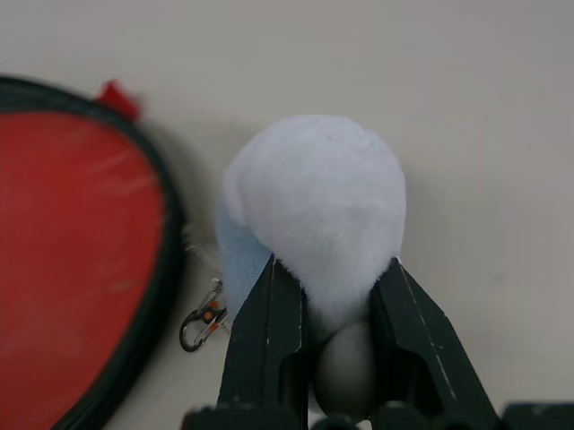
Set the gripper width for the fluffy white pompom located at (318, 216): how wide is it? Use a full sentence.
The span of the fluffy white pompom located at (318, 216) from edge to edge is 4.3cm.
The fluffy white pompom located at (318, 216) from the small metal clasp located at (199, 324), distance? Use a full sentence.
The distance of the fluffy white pompom located at (318, 216) from the small metal clasp located at (199, 324) is about 11.2cm.
